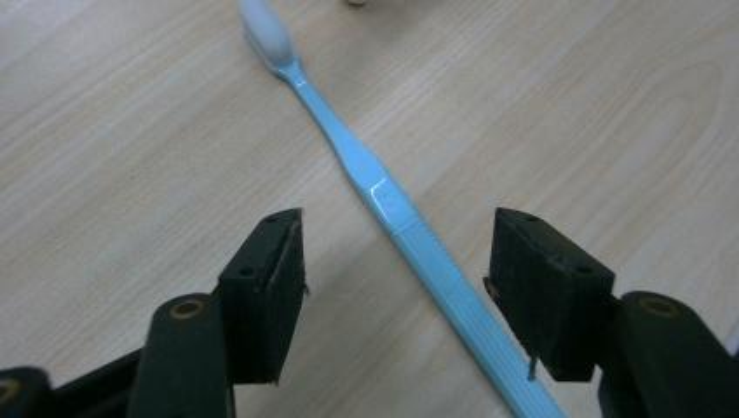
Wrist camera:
Query: Depth reading at the point at x=607, y=244 in mm?
Result: 134 mm.
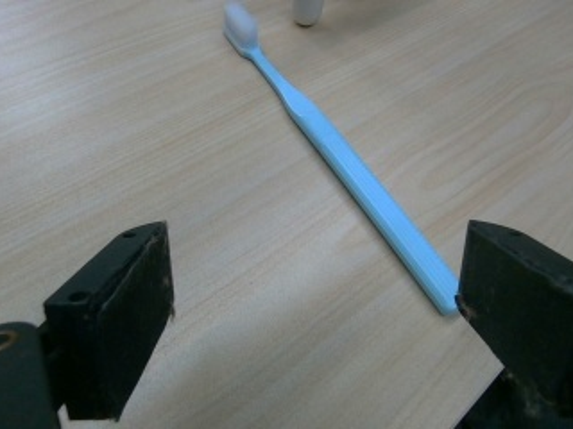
Query: Depth reading at the point at x=133, y=74 in mm?
Result: 190 mm.
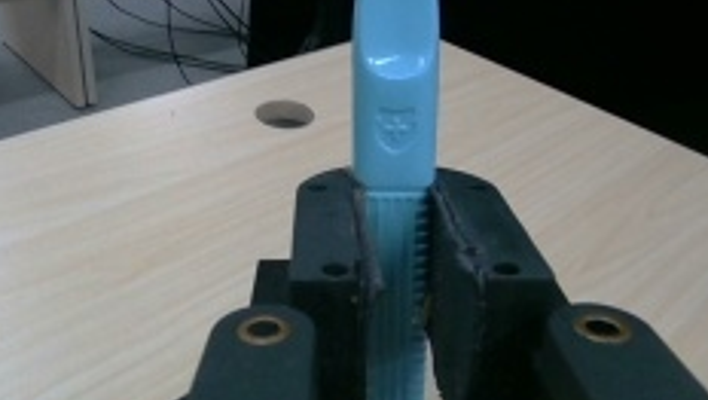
Query: Depth reading at the point at x=90, y=25 in mm?
Result: 1645 mm.
